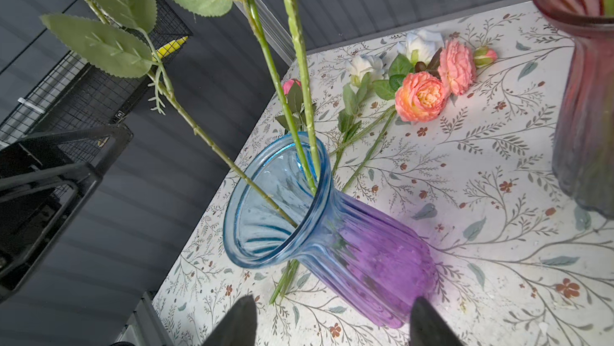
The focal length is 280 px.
Suppose the pink rose at (x=423, y=94) were carried across to the other side of the gripper. Would the gripper then be to the right of it, as the camera sees it? Format: JSON
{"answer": "yes"}
Mirror this picture across its horizontal midline: is the white rose at (x=423, y=42) now left or right of centre? Format: JSON
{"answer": "right"}
